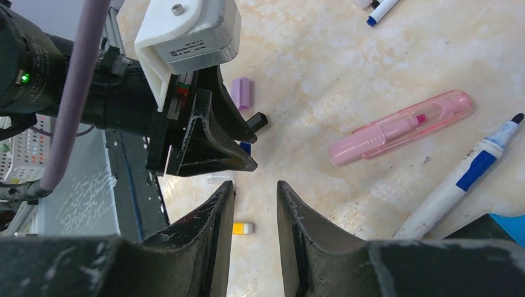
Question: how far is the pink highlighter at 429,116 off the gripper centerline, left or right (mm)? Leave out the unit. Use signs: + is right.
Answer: 127

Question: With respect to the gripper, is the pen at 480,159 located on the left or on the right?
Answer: right

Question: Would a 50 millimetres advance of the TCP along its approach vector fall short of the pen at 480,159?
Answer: no

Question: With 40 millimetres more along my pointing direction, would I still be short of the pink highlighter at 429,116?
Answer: yes

